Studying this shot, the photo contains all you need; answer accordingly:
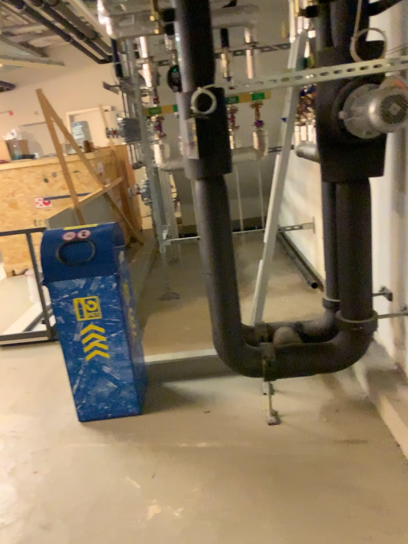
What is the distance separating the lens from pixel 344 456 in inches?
80.7

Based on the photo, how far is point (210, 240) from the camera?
80.1 inches

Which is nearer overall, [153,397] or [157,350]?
[153,397]

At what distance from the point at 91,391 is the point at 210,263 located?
1.06 metres

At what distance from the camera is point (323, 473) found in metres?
1.96

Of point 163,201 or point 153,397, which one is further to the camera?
point 163,201

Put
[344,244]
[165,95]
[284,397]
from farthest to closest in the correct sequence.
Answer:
[165,95] > [284,397] > [344,244]

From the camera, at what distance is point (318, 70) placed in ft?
5.65

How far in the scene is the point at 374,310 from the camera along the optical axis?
253 centimetres

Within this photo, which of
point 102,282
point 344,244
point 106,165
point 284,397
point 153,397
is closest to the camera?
point 344,244

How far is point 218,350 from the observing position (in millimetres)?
2252

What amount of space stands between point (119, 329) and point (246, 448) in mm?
885

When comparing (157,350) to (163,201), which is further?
(163,201)

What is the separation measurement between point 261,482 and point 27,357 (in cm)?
221

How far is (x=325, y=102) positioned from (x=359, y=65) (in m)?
0.24

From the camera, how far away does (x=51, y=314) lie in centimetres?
244

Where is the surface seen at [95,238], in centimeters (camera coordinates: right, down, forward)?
(-56, -15, 233)

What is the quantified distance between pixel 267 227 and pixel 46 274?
1370mm

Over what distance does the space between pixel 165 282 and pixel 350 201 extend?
9.55ft

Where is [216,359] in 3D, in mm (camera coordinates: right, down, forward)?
(88, 594, 2857)

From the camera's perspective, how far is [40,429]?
2.53 metres

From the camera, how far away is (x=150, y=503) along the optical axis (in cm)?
192

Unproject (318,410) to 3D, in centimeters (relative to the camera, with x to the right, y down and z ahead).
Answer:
(62, 77, 239)
